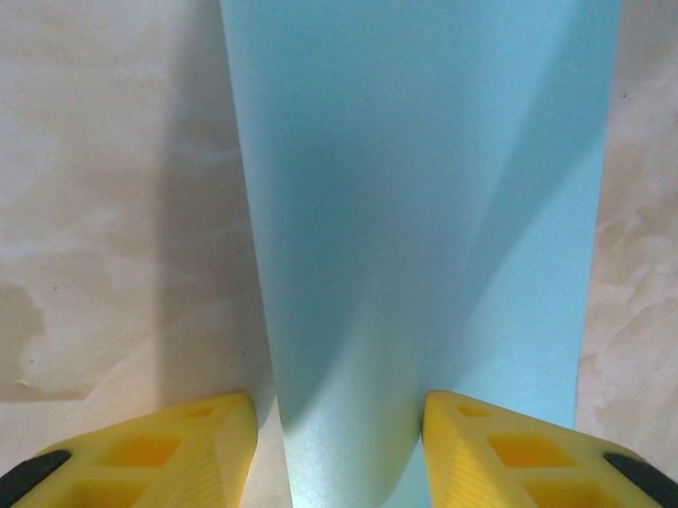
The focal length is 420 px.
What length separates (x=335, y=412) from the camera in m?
0.094

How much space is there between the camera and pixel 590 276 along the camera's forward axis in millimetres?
114

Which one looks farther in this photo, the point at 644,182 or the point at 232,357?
the point at 644,182

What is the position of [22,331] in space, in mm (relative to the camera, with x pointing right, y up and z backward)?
(-54, -13, -72)

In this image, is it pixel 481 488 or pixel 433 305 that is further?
pixel 433 305

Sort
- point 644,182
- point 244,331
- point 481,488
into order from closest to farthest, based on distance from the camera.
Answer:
point 481,488
point 244,331
point 644,182

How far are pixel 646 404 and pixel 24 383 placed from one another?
17.8 centimetres

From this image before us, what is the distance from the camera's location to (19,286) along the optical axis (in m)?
0.070

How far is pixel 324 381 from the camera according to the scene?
0.091 m

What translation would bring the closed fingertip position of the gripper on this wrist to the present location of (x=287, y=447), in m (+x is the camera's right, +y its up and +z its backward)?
(-0.011, -0.010, -0.002)

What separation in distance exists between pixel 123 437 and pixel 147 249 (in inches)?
1.29

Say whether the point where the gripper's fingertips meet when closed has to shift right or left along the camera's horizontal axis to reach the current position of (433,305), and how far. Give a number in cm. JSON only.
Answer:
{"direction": "right", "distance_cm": 2.3}

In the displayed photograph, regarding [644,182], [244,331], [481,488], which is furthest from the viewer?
[644,182]

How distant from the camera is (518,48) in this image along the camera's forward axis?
87 millimetres

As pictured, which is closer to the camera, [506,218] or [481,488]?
[481,488]

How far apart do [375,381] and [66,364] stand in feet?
0.206

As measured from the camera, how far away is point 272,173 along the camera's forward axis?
3.03 inches

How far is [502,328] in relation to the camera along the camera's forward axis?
10.7cm

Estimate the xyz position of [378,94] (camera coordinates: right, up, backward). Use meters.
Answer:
(0.009, 0.031, -0.079)

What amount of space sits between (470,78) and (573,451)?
0.071m

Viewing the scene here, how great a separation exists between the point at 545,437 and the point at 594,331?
0.216 ft

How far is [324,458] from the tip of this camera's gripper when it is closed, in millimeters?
14

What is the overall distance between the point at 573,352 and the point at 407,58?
3.78 inches

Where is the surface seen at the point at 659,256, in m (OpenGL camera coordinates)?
(0.097, 0.000, -0.121)

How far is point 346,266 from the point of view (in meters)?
0.086

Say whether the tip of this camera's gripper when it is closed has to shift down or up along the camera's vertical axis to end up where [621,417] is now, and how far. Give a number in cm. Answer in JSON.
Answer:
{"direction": "down", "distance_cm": 1.9}

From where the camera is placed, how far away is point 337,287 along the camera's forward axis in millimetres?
86
